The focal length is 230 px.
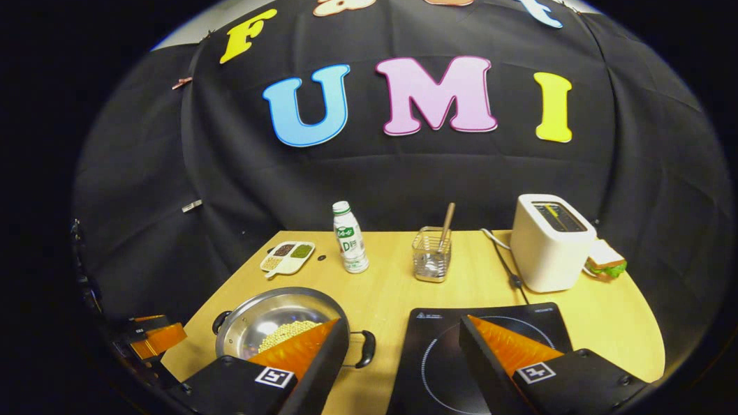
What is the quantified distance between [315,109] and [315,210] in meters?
0.443

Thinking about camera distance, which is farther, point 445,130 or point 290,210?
point 290,210

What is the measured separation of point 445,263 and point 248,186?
2.676 ft

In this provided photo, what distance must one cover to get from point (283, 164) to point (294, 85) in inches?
13.72

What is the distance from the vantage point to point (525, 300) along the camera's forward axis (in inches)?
13.30

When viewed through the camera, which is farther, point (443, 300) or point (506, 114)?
point (506, 114)

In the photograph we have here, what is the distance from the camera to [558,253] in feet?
0.971

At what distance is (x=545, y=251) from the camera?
31.9cm

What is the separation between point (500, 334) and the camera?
0.091m

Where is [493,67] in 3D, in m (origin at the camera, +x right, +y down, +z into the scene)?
(0.392, -0.563, 0.529)

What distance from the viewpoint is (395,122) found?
0.698 metres

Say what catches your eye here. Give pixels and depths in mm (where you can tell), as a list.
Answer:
- induction cooktop [442,385]: 196 mm
- bench [603,316]
- pot [279,326]: 378 mm

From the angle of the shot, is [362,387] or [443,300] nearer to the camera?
[362,387]

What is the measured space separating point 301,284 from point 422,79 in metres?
0.803

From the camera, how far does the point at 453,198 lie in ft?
2.547

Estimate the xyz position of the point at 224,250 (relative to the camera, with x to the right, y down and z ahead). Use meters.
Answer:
(-0.747, 0.221, 0.949)

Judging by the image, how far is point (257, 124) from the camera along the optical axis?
73.0cm

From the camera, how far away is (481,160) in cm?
69.0
